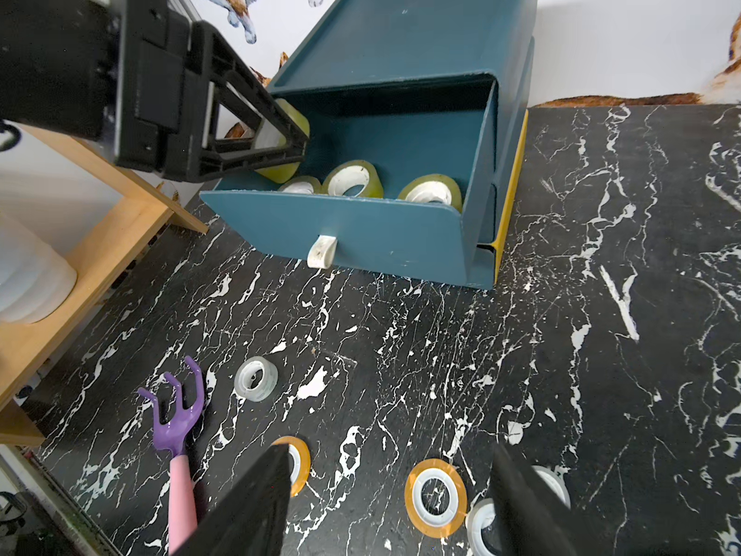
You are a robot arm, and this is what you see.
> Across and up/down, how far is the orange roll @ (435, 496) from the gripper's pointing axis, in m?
Right: 0.038 meters, down: 0.193 meters
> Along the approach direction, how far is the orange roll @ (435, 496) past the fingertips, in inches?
4.1 inches
